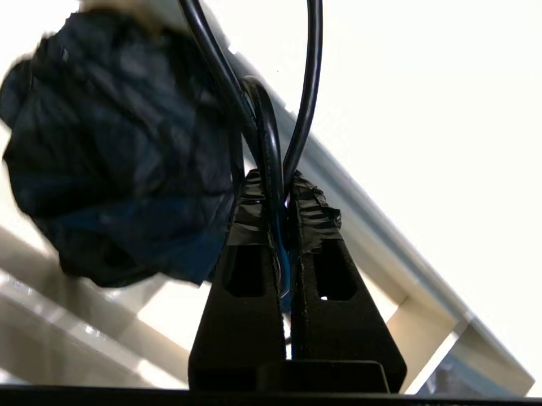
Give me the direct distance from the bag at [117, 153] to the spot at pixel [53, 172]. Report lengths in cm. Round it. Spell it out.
four centimetres
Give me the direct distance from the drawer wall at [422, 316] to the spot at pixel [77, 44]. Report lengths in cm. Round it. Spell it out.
thirty-eight centimetres
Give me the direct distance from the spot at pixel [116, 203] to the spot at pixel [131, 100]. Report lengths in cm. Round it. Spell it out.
six centimetres
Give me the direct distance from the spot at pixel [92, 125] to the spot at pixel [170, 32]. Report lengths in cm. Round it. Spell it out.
seven centimetres
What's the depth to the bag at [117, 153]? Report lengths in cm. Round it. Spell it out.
twenty centimetres
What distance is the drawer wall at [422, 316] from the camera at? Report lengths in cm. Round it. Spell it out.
thirty-eight centimetres
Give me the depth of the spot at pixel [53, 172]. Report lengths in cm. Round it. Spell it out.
twenty centimetres
